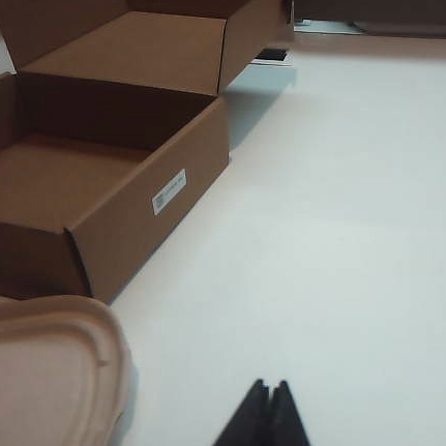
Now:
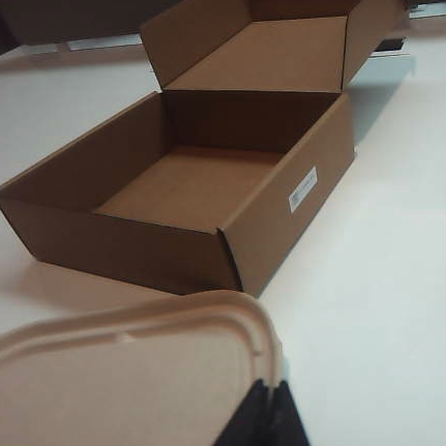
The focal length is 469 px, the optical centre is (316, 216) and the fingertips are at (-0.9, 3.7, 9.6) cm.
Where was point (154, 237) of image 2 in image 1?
out of view
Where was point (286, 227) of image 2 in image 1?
[148, 229]
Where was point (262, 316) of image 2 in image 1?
[111, 323]
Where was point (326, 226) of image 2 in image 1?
[193, 229]
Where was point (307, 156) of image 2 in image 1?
[176, 158]
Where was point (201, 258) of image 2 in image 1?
[44, 259]
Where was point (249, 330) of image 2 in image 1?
[95, 338]
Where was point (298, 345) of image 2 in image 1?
[149, 352]
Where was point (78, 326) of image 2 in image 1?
out of view
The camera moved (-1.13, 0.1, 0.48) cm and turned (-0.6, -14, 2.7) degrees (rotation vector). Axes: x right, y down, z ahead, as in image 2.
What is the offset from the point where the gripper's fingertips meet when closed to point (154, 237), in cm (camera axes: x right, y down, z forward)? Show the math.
Same point in image 1: out of view, so can't triangulate
Depth ≈ 28.4 cm
Right of the camera = (x − centre x) × depth / focal length = (154 − 316) × 28.4 / 469 = -9.8 cm
Down from the camera = (y − centre y) × depth / focal length = (237 − 216) × 28.4 / 469 = 1.3 cm
Offset = (right, down, depth) − fingertips = (-9.8, 1.3, 28.4) − (-0.9, 3.7, 9.6) = (-8.9, -2.4, 18.8) cm
Between the fingers? no
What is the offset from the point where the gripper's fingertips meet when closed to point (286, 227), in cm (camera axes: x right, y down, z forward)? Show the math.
Same point in image 1: (148, 229)
Lens distortion: small
With the camera's turn undone = (148, 229) rotated by (0.6, 14, -2.7) degrees = (270, 228)
Disparity in x = 270 − 286 = -16 px
Pixels from centre = 270 − 316 = -46 px
Depth = (focal length × move right − pixels from centre × move ahead) / disparity = (469 × (-1.13) − (-46) × 0.48) / (-16) = (-529.97 − (-22.08)) / (-16) = -507.89 / (-16) = 31.7 cm
Right of the camera = (x − centre x) × depth / focal length = (286 − 316) × 31.7 / 469 = -2.0 cm
Down from the camera = (y − centre y) × depth / focal length = (227 − 216) × 31.7 / 469 = 0.7 cm
Offset = (right, down, depth) − fingertips = (-2.0, 0.7, 31.7) − (-0.9, 3.7, 9.6) = (-1.1, -3.0, 22.1) cm
Between the fingers? no
